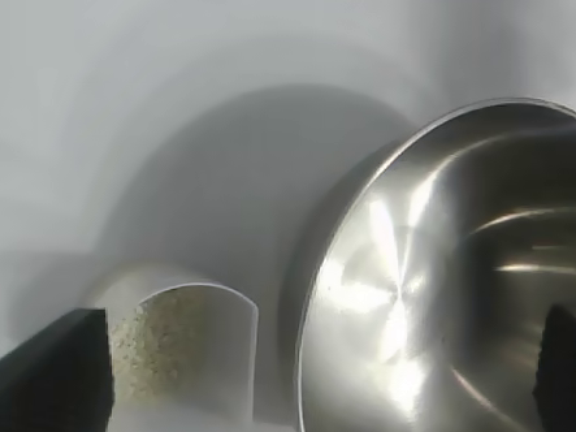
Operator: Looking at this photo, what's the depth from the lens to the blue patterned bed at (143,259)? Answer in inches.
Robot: No blue patterned bed in this image
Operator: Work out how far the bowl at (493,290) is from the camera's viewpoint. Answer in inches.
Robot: 14.7
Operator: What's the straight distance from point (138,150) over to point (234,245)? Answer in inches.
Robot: 2.6
